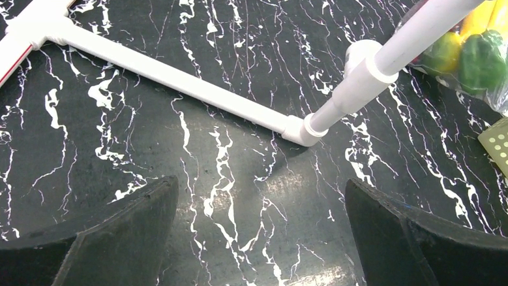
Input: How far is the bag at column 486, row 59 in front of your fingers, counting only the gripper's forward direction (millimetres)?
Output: 282
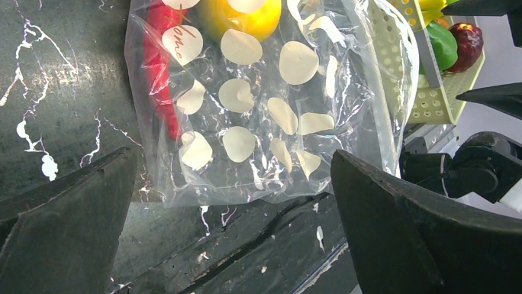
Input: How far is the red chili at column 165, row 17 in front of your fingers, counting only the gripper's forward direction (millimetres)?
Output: 96
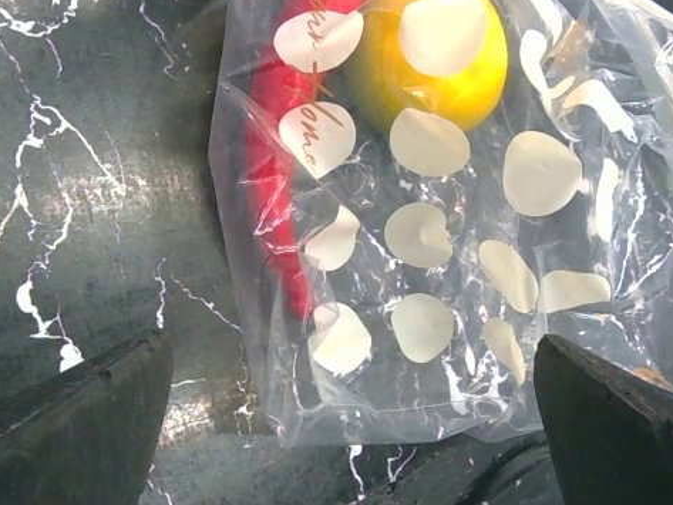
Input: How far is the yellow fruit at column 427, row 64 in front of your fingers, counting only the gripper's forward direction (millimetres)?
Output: 99
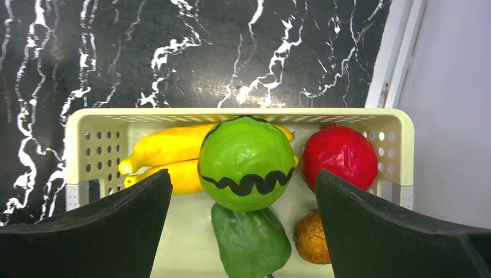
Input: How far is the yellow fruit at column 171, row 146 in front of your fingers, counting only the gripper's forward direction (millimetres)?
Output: 75
